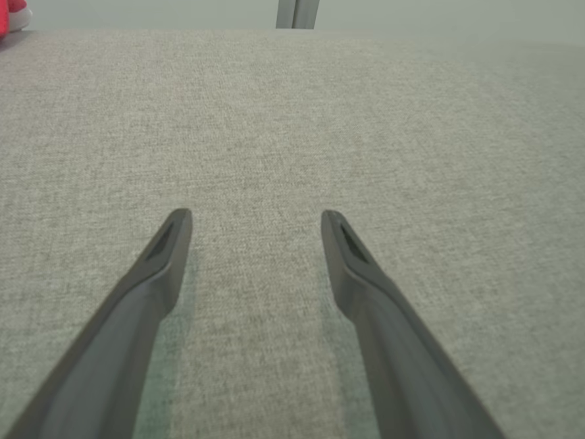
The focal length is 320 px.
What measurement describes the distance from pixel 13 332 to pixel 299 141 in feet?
0.454

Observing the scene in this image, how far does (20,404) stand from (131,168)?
0.093 meters

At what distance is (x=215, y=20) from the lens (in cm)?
53.4

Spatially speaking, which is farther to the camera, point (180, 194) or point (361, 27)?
point (361, 27)

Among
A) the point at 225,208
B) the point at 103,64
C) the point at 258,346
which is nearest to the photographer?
the point at 258,346

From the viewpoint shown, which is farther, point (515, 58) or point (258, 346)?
point (515, 58)

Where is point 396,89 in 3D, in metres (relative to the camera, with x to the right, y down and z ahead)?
(0.068, -0.087, 0.217)

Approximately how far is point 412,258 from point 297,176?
5.8cm

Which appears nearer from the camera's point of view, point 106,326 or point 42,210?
point 106,326

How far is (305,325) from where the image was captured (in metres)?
0.105

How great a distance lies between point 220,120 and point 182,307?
0.103 meters

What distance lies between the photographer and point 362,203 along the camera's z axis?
142 mm

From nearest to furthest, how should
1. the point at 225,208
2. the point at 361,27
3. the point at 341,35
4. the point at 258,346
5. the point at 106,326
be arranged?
the point at 106,326
the point at 258,346
the point at 225,208
the point at 341,35
the point at 361,27

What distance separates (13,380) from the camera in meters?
0.078

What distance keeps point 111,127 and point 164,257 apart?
10.8cm

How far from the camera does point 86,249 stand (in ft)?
0.346

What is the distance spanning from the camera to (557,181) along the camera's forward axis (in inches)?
6.93

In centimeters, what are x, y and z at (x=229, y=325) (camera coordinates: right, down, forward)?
(-2.0, 3.3, 10.0)

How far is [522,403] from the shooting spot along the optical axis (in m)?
0.105

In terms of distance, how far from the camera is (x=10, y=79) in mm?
167

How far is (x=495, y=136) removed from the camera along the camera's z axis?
0.642 feet

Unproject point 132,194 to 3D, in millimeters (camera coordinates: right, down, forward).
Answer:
(-66, -10, 124)
